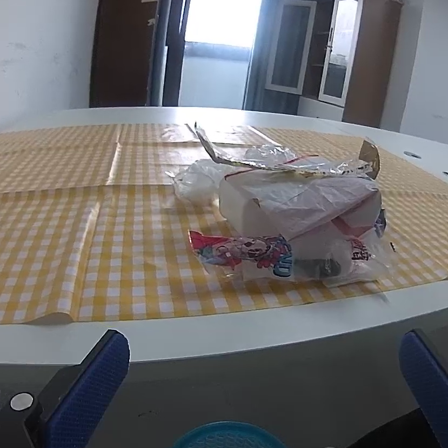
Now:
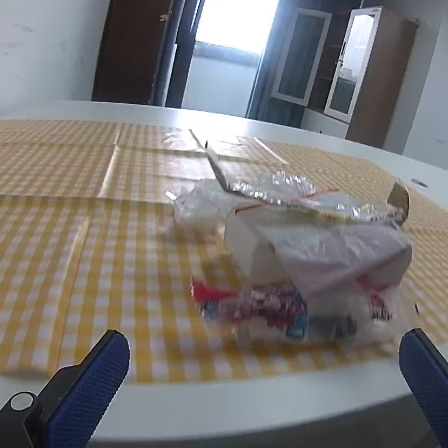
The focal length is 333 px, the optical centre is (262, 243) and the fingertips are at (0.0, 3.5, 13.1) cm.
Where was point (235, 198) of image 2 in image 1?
[225, 168]
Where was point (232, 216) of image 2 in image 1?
[223, 184]
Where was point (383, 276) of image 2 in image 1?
[359, 220]
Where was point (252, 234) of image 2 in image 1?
[240, 193]
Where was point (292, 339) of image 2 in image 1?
[280, 277]
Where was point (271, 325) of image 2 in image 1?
[260, 266]
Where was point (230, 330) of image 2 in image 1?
[226, 274]
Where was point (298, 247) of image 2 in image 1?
[279, 199]
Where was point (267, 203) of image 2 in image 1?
[253, 168]
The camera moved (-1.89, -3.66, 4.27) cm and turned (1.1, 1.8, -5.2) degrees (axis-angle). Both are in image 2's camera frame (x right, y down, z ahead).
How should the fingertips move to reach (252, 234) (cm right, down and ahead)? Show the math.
Same point in image 1: (240, 193)
Lens distortion: small
Corrected for the turn = (240, 193) rotated by (-1.1, -1.8, 5.2) degrees = (234, 197)
Parallax in y = 197 - 234 = -37 px
Pixels from centre = 197 - 243 = -46 px
Depth = (focal length * move down - pixels from centre * move ahead) / parallax = (333 * (-3.66) - (-46) * 4.27) / (-37) = (-1218.78 - (-196.42)) / (-37) = -1022.36 / (-37) = 27.6 cm
Right of the camera = (x - centre x) * depth / focal length = (252 - 262) * 27.6 / 333 = -0.8 cm
Down from the camera = (y - centre y) * depth / focal length = (234 - 243) * 27.6 / 333 = -0.7 cm
Offset = (right, down, depth) - fingertips = (-0.8, -0.7, 27.6) - (0.0, 3.5, 13.1) = (-0.8, -4.2, 14.5) cm
Between the fingers? no
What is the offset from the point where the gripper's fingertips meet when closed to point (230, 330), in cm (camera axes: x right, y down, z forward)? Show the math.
Same point in image 1: (226, 274)
Lens distortion: small
Corrected for the turn = (226, 274) rotated by (-1.1, -1.8, 5.2) degrees = (212, 277)
Parallax in y = 277 - 330 = -53 px
Pixels from centre = 277 - 243 = 34 px
Depth = (focal length * move down - pixels from centre * move ahead) / parallax = (333 * (-3.66) - 34 * 4.27) / (-53) = (-1218.78 - 145.18) / (-53) = -1363.96 / (-53) = 25.7 cm
Right of the camera: about -2.6 cm
Down from the camera: about 6.9 cm
Offset = (right, down, depth) - fingertips = (-2.6, 6.9, 25.7) - (0.0, 3.5, 13.1) = (-2.6, 3.4, 12.6) cm
Between the fingers? no
